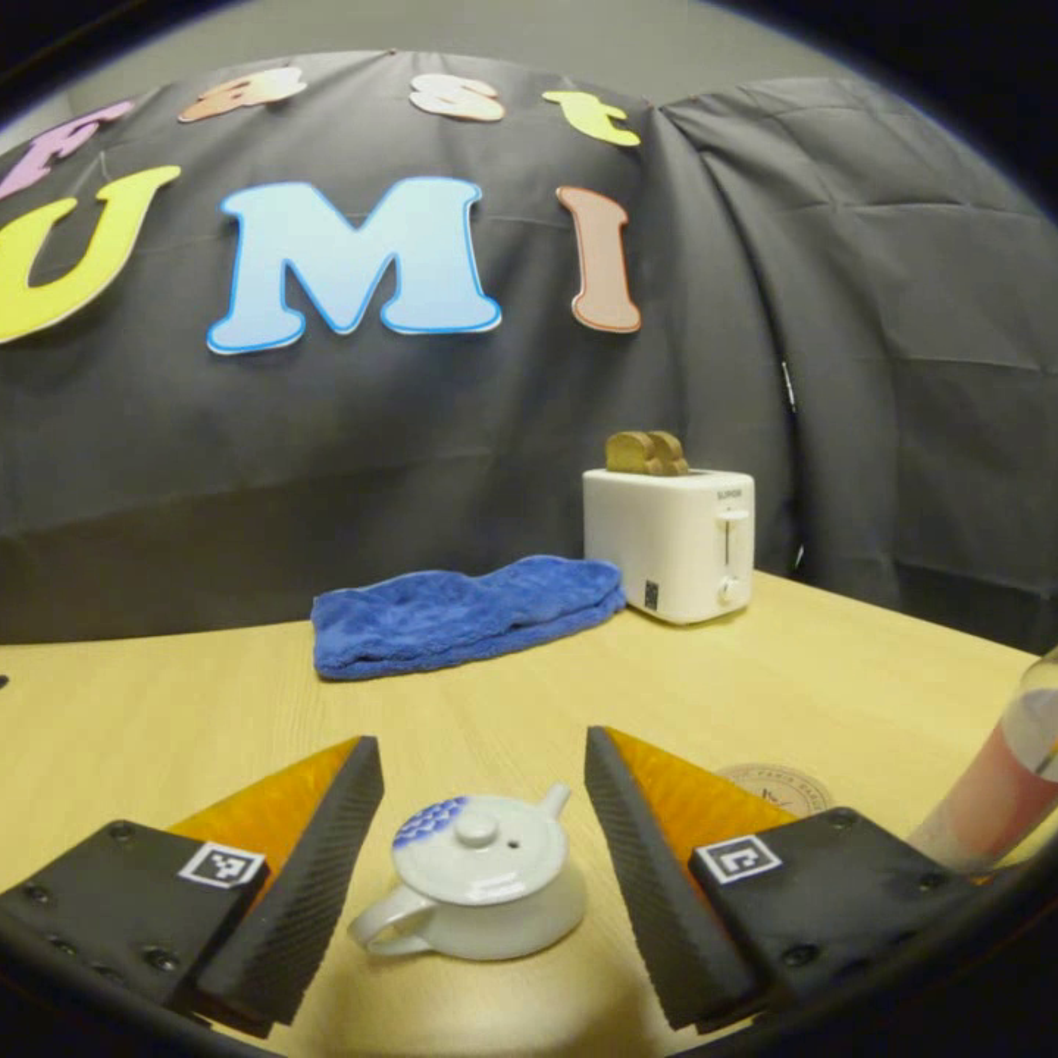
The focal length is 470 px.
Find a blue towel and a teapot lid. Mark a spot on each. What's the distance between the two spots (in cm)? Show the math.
Blue towel: pixel (434, 619), depth ≈ 47.2 cm
Teapot lid: pixel (479, 850), depth ≈ 11.3 cm
Gap across the image ≈ 4.6 cm
Depth gap = 47.2 - 11.3 = 35.9 cm
Distance = √(gap across the image² + depth gap²) = √(4.6² + 35.9²) = 36.2 cm
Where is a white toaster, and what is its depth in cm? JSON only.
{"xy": [669, 523], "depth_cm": 42.5}
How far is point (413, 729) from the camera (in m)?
0.32
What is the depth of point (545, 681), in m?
0.38
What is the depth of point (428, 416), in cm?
54.9
